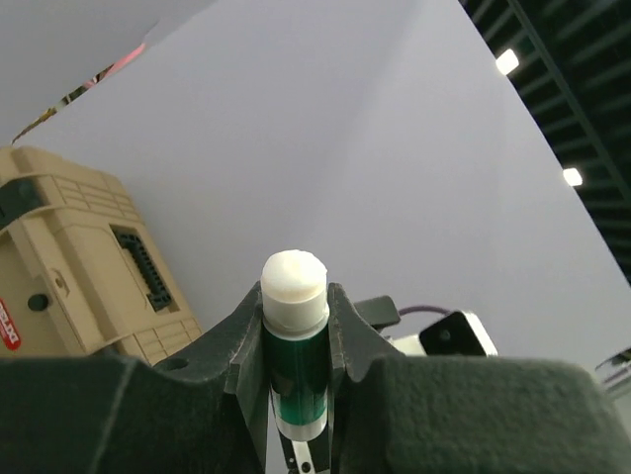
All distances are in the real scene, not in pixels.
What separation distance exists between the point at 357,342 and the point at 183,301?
667 mm

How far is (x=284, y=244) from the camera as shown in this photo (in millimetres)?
773

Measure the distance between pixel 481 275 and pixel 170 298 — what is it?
0.575 m

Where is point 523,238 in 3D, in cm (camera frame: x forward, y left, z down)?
(73.0, -39.6, 0.4)

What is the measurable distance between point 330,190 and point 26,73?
578 millimetres

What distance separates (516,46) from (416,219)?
243.3 centimetres

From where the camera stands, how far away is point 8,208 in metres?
0.514

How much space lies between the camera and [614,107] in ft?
7.585

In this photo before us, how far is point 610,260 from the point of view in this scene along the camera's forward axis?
0.717m

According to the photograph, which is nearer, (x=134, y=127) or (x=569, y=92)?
(x=134, y=127)

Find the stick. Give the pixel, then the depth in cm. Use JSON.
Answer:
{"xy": [294, 297], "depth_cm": 9.7}

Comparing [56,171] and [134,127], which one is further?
[134,127]

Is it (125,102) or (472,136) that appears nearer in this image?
(472,136)

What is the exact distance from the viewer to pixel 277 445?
7.5cm

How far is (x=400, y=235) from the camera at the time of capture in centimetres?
75.2

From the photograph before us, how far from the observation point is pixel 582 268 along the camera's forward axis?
0.723 m

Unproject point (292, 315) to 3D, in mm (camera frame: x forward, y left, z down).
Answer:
(100, 6, 20)

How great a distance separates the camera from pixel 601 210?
8.532 feet
